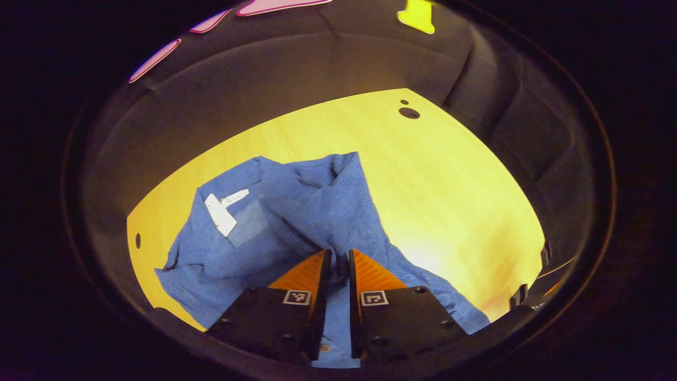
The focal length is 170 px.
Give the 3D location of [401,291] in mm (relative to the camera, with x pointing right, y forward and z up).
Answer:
(35, 74, -60)

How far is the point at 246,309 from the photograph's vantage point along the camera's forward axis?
0.052 meters

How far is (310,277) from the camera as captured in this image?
10.0cm

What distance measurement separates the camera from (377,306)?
0.063 m

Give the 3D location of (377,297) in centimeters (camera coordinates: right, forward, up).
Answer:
(2.1, 7.1, -6.0)

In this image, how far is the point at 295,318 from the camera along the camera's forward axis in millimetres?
53

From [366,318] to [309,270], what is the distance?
64 millimetres

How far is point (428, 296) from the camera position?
0.065 metres

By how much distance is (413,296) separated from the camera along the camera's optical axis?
0.067 metres

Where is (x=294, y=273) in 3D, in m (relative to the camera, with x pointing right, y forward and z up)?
(-0.030, 0.103, -0.062)

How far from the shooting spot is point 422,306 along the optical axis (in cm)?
5.7

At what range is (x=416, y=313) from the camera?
0.053 m

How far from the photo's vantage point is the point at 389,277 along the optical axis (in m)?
0.097
